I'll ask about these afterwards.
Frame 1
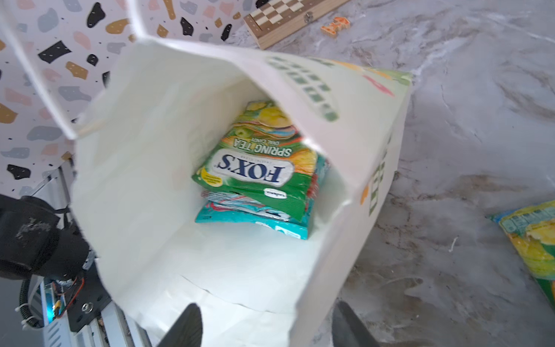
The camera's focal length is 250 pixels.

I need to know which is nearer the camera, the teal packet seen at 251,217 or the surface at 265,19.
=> teal packet seen at 251,217
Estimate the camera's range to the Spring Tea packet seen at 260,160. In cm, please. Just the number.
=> 21.7
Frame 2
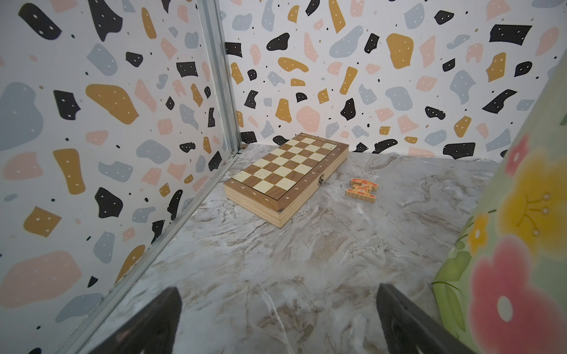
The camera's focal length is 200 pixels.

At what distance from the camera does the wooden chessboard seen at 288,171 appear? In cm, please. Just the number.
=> 34.9
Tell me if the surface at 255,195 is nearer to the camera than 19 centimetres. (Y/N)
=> N
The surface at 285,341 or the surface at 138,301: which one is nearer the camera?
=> surface at 285,341
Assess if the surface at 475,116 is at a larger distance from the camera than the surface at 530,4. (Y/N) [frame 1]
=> N
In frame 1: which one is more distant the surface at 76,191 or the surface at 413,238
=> surface at 413,238
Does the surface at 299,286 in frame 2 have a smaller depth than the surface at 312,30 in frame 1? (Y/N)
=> Y
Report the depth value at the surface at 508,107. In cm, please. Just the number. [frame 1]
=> 31.8
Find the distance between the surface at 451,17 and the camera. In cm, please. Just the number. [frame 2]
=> 33.3
